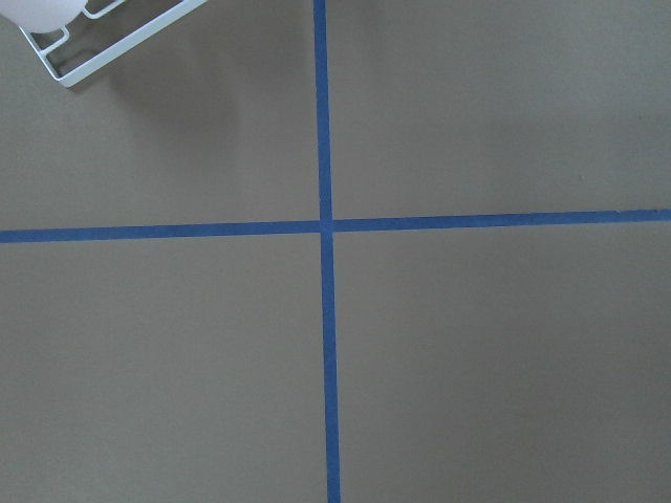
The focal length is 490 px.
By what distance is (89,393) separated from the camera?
0.38 m

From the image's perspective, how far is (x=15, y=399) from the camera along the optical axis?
37.4 centimetres

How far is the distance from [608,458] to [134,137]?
447mm

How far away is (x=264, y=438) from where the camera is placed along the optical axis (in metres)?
0.37

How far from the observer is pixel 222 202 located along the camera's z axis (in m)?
0.38

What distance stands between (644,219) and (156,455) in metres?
0.42

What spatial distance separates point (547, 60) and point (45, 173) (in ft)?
1.35

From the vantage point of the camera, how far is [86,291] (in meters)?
0.38

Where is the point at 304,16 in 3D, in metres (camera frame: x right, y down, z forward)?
(-0.025, -0.192, 0.392)

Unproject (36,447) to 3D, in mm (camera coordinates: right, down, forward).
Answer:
(-230, 149, 372)

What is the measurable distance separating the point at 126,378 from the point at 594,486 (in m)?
0.37

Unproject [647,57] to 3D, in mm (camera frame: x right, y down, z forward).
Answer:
(253, -161, 394)

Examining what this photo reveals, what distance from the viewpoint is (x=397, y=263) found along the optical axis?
38.2 cm

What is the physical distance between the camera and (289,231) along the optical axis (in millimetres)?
383

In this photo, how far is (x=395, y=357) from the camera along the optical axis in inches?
14.89

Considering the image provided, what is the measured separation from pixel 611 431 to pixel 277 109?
363mm

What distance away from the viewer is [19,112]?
386 mm

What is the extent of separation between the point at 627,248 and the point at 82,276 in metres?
0.43
